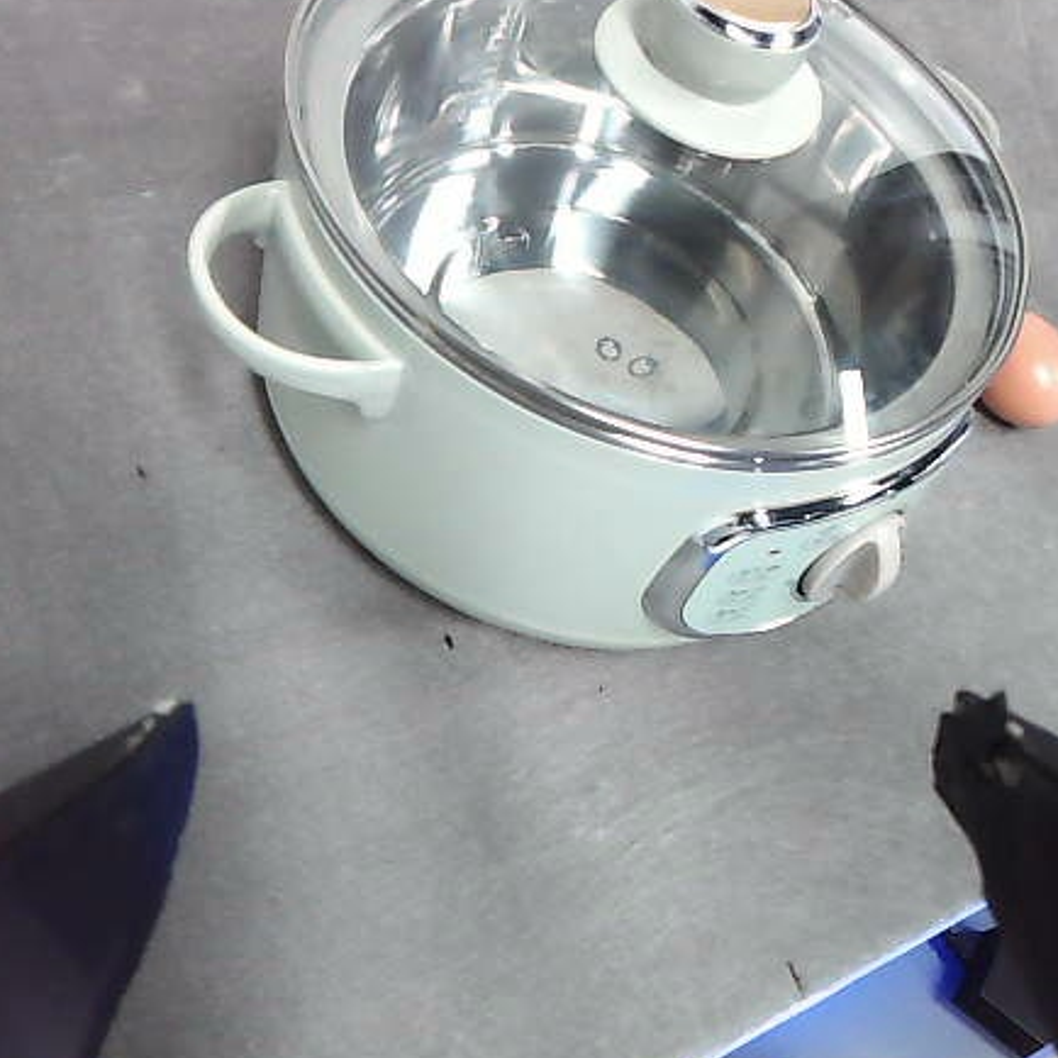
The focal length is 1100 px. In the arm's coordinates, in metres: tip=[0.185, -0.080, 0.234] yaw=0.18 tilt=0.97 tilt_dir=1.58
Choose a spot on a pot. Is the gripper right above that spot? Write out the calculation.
Pot: at (510, 464)
Where the gripper would land: (383, 1042)
Offset right in the picture: about 0.011 m
Offset up in the picture: about 0.125 m
Picture right, in the arm's axes = (cos(yaw), sin(yaw)) = (cos(0.18), sin(0.18)) = (0.984, 0.179)
Picture up, in the arm's axes = (-sin(yaw), cos(yaw)) = (-0.179, 0.984)
Move = offset right * picture right + offset up * picture up = 0.011 * (0.984, 0.179) + 0.125 * (-0.179, 0.984) = (-0.012, 0.125) m
Target = tip + move = (0.185, -0.080) + (-0.012, 0.125) = (0.173, 0.045) m
Length of the move = sqrt((-0.012)^2 + 0.125^2) = 0.126 m
Lined up (within 0.02 m)? 0.126 >= 0.02, so no
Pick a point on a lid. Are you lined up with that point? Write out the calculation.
Lid: at (666, 196)
Where the gripper would land: (383, 1042)
Offset right in the picture: about 0.079 m
Offset up in the picture: about 0.308 m
Picture right, in the arm's axes = (cos(yaw), sin(yaw)) = (cos(0.18), sin(0.18)) = (0.984, 0.179)
Picture up, in the arm's axes = (-sin(yaw), cos(yaw)) = (-0.179, 0.984)
Move = offset right * picture right + offset up * picture up = 0.079 * (0.984, 0.179) + 0.308 * (-0.179, 0.984) = (0.023, 0.317) m
Target = tip + move = (0.185, -0.080) + (0.023, 0.317) = (0.208, 0.237) m
Length of the move = sqrt(0.023^2 + 0.317^2) = 0.318 m
Lined up (within 0.02 m)? 0.318 >= 0.02, so no
